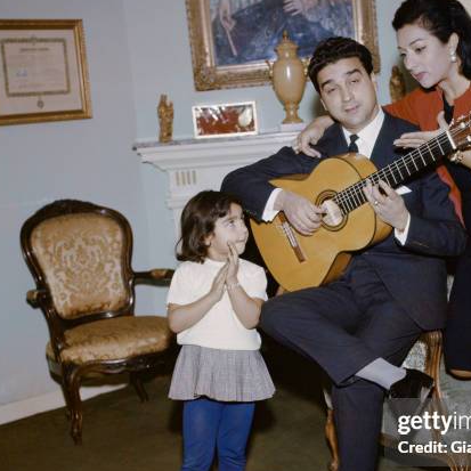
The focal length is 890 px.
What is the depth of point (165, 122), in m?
4.75
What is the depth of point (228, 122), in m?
4.82
